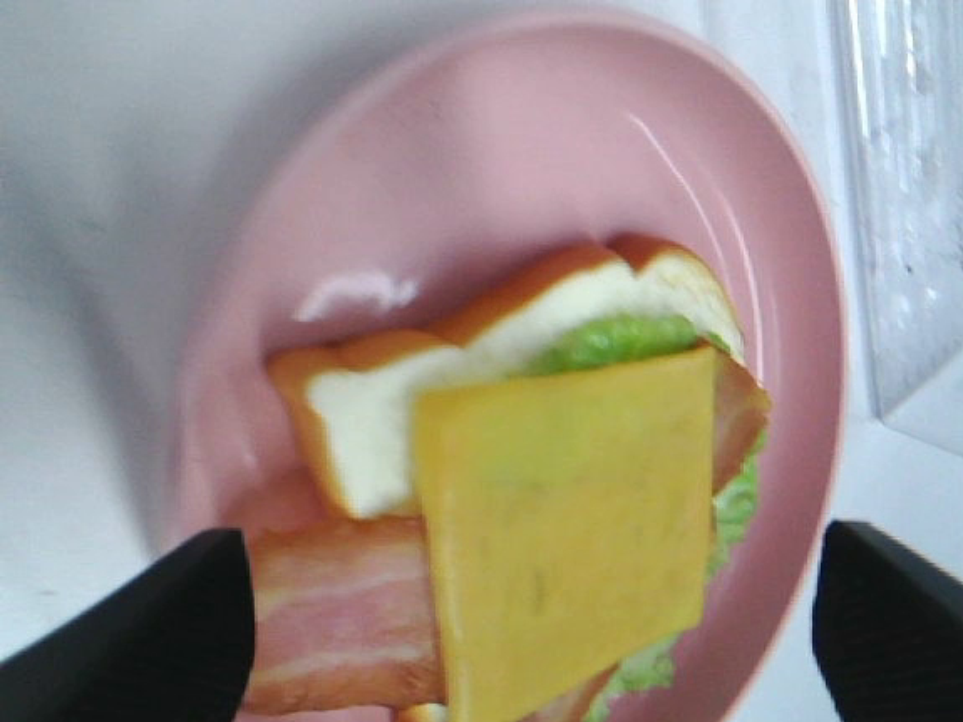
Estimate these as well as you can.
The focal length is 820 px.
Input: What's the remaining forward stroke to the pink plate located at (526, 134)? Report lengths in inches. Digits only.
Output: 4.2
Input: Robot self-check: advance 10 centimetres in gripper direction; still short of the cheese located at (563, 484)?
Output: no
